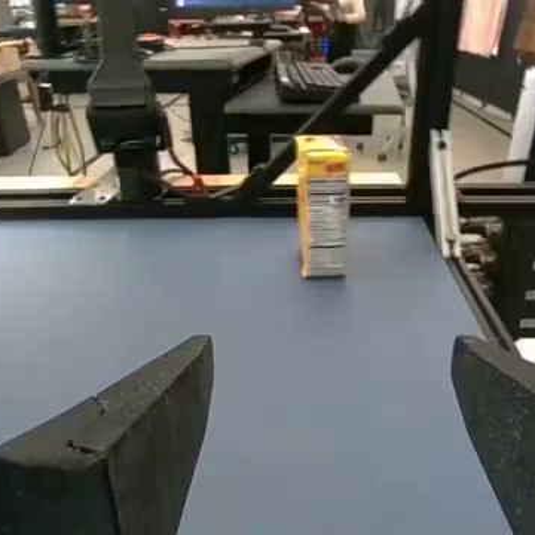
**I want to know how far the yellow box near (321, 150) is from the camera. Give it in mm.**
412

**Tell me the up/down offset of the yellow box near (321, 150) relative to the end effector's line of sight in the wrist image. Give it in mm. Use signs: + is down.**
-12

